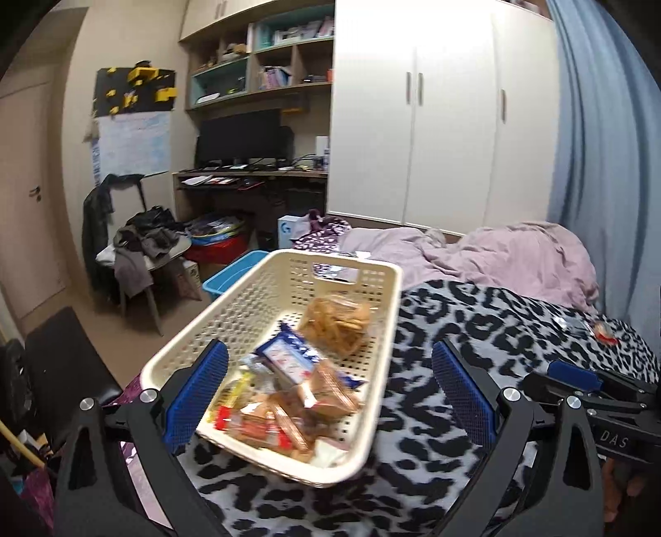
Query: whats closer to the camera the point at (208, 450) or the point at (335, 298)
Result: the point at (208, 450)
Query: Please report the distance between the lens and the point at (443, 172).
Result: 1147 mm
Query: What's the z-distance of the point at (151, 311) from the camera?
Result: 1160 mm
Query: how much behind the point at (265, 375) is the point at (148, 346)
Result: 860 mm
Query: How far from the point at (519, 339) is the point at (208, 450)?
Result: 418 mm
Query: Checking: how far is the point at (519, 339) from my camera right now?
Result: 270 mm
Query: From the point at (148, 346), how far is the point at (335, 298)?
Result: 1345 mm
